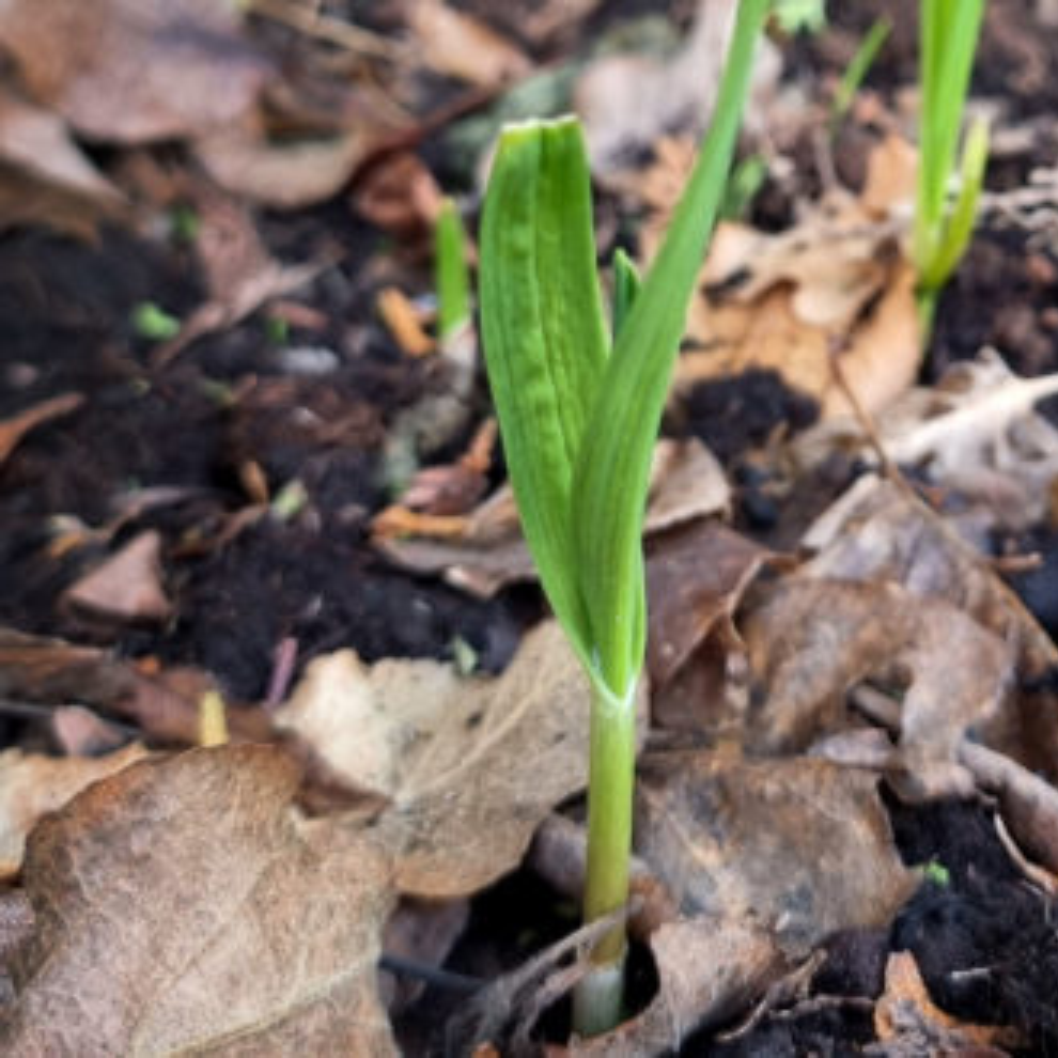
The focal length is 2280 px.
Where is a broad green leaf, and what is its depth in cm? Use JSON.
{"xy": [546, 344], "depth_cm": 24.9}
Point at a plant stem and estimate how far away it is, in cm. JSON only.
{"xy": [607, 854], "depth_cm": 27.4}
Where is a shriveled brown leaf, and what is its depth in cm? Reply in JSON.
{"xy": [985, 601], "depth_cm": 33.8}
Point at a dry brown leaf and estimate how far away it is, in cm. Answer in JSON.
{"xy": [985, 437], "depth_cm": 37.5}
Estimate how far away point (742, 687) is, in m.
0.322
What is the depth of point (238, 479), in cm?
36.0
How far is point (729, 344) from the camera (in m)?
0.398
